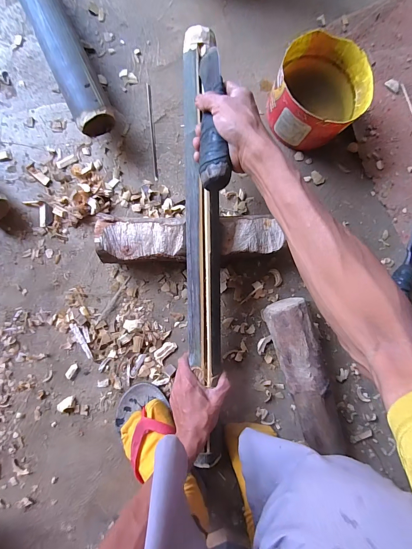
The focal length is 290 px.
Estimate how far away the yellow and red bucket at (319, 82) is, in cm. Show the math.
Edges: (318, 29), (318, 147)
True size ≈ 20.9 cm
Apparent size = 147 - 29 = 118 px
Distance = focal length * true size / apparent size = 290 * 20.9 / 118 = 51.4 cm
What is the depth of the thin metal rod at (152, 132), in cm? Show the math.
Edges: (147, 83), (157, 181)
True size ≈ 18.1 cm
Apparent size = sqrt((157 - 147)^2 + (181 - 83)^2) = 99 px
Distance = focal length * true size / apparent size = 290 * 18.1 / 99 = 53.0 cm
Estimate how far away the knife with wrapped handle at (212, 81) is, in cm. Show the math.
Edges: (215, 47), (215, 190)
True size ≈ 17.7 cm
Apparent size = 190 - 47 = 143 px
Distance = focal length * true size / apparent size = 290 * 17.7 / 143 = 35.9 cm
